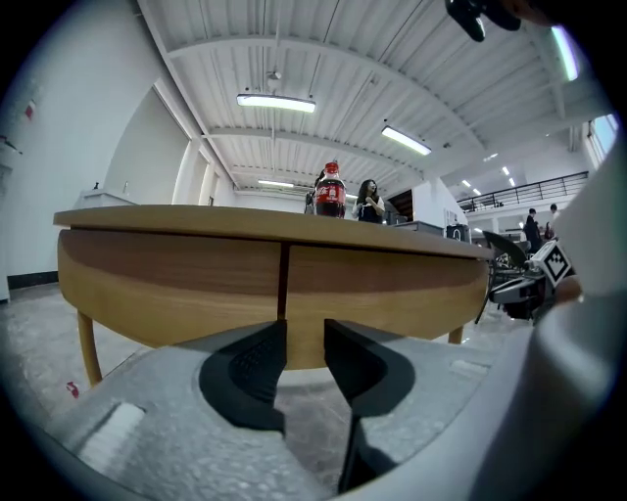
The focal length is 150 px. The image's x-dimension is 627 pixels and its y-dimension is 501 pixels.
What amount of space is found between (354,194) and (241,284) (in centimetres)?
549.1

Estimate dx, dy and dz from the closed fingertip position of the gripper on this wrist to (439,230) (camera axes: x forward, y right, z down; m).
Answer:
(1.074, 1.264, -0.237)

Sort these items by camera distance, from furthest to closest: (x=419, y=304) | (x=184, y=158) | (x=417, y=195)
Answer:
(x=417, y=195)
(x=184, y=158)
(x=419, y=304)

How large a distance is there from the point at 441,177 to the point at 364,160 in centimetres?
215.0

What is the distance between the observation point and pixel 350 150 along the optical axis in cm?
288.7

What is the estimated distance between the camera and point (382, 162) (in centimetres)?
308.1

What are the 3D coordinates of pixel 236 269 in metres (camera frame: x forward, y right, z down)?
(0.098, -0.052, 0.015)

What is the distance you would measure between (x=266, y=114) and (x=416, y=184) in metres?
4.307

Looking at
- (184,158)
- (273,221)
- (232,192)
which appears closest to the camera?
(273,221)

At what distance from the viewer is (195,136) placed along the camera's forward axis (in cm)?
210.1

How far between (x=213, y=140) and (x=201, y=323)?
4.035m

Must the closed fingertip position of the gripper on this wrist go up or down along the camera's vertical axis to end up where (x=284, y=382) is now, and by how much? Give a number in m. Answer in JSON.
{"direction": "down", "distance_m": 0.377}

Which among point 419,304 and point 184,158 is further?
point 184,158

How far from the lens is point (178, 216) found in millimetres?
78

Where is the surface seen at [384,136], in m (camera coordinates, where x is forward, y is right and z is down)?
(2.431, 1.531, -2.332)

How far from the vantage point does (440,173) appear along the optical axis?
2.811m

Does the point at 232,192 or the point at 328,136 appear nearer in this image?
the point at 328,136

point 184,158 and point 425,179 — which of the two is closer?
point 184,158

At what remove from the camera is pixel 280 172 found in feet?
14.017

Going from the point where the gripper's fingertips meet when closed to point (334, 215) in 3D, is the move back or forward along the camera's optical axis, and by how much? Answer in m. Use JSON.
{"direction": "forward", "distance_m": 0.149}

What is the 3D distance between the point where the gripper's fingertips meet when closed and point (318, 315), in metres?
0.003

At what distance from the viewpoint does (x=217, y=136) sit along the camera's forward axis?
234.5 cm

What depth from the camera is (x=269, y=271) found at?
0.102 metres

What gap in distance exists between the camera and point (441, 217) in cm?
303.2

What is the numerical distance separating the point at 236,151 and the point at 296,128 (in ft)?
5.896

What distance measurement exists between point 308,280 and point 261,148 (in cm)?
420.1

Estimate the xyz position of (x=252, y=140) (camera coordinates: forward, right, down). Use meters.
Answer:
(2.875, -1.357, -2.550)
